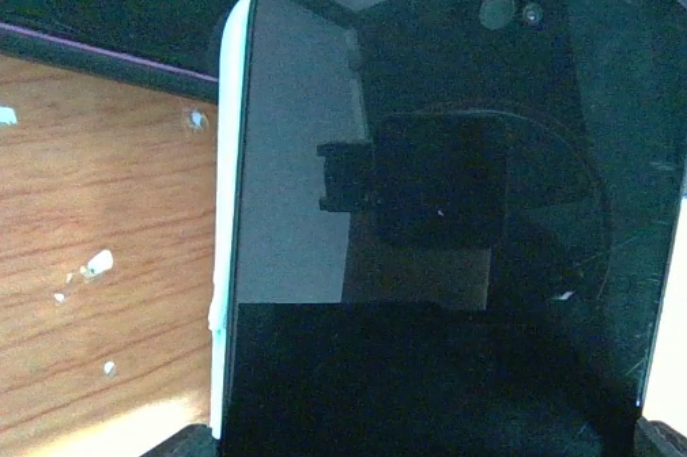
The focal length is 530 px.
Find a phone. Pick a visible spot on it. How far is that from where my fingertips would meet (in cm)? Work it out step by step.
Where the fingertips would meet: pixel (422, 456), depth: about 9.5 cm
Phone: pixel (465, 123), depth: about 8.1 cm
Ahead = object depth - fingertip depth = 8.1 - 9.5 = -1.4 cm
Right of the fingertips: about 0.6 cm
Down from the fingertips: about -5.6 cm
Straight-line distance = sqrt(ahead^2 + right^2 + down^2) = sqrt((-1.4)^2 + 0.6^2 + (-5.6)^2) = 5.8 cm
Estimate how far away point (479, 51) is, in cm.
7.9
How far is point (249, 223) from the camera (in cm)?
8.3
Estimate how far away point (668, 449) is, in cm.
7.9
